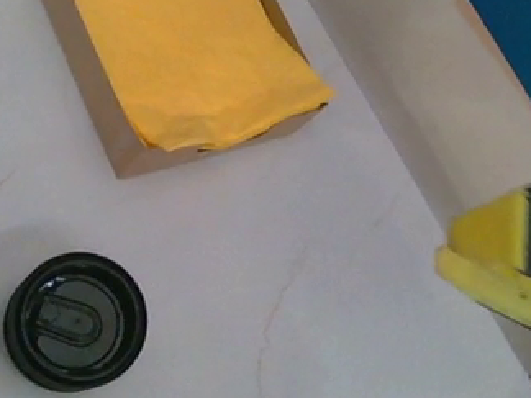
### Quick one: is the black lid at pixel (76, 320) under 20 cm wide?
Yes.

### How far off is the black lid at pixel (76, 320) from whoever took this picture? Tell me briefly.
Approximately 43.5 cm.

